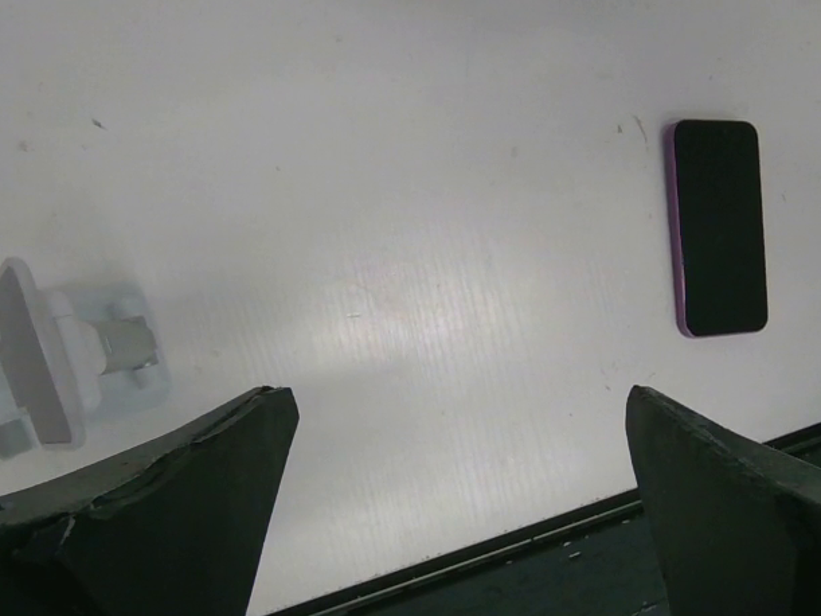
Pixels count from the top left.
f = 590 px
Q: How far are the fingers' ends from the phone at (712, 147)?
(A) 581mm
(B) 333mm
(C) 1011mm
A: (B)
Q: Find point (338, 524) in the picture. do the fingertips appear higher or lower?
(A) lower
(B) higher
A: (B)
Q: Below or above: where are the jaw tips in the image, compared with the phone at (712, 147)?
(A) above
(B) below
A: (B)
